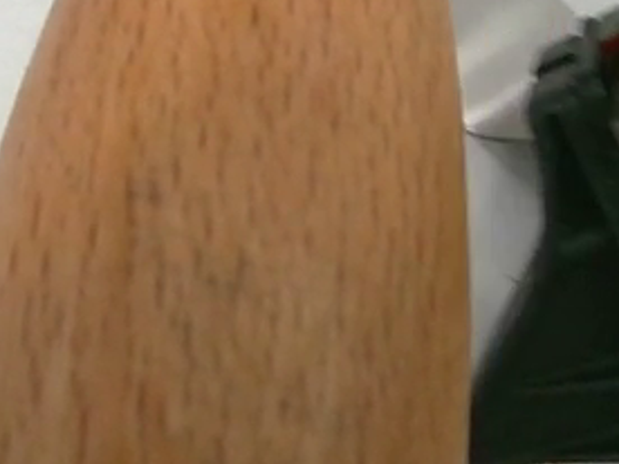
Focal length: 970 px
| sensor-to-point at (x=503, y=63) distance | 0.357 m |
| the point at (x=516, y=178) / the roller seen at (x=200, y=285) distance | 0.290 m |
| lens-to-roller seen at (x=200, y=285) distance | 0.060 m |
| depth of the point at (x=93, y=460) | 0.055 m |
